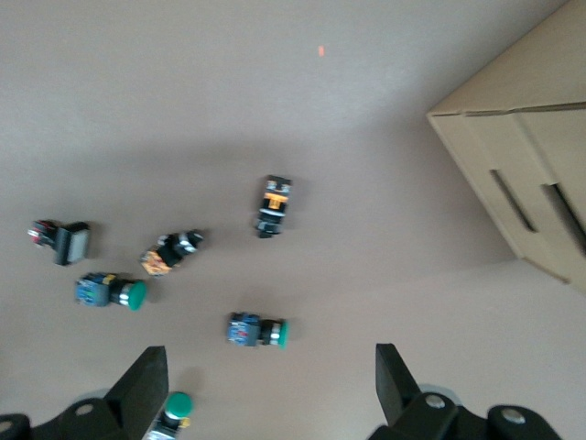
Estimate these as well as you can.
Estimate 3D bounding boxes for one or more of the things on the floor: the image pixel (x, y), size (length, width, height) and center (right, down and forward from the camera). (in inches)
- small black robot: [275, 203]; [3.0, 1.2, 1.4]; [-1.0, -0.6, 17.1] in
- small black robot: [70, 242]; [2.7, 1.9, 1.3]; [-11.4, 1.0, 17.3] in
- small black robot: [159, 259]; [3.1, 1.5, 1.1]; [-6.0, 1.4, 17.6] in
- small black robot: [99, 289]; [3.3, 1.5, 1.3]; [-9.2, 3.5, 18.0] in
- small black robot: [244, 329]; [3.1, 1.5, 1.0]; [-1.8, 5.8, 19.0] in

